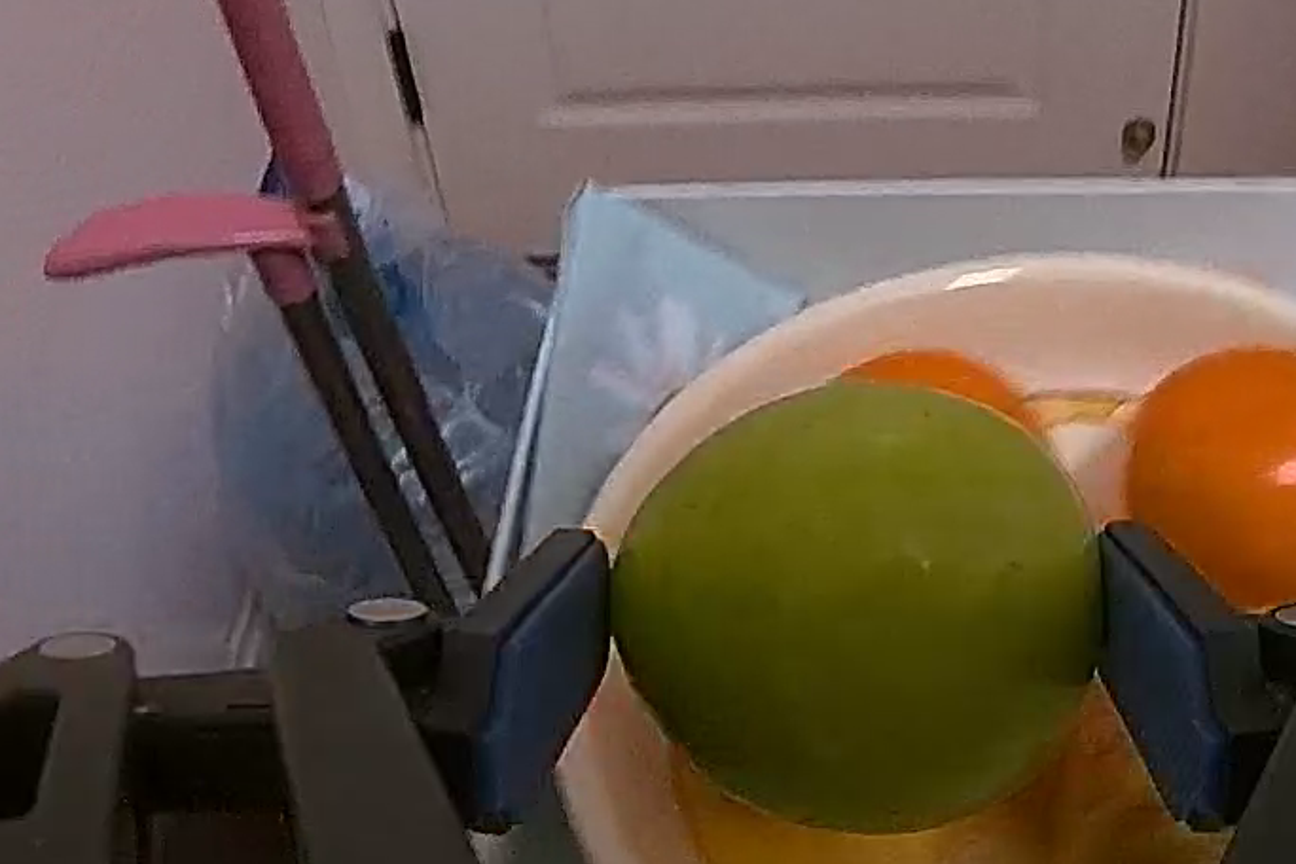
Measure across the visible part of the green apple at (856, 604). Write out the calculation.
True size ≈ 4.7 cm
Endpoints: (856, 381), (856, 830)
Size in pixels = 830 − 381 = 449 px
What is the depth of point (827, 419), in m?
0.141
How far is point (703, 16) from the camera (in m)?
1.330
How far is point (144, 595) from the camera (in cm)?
93.2
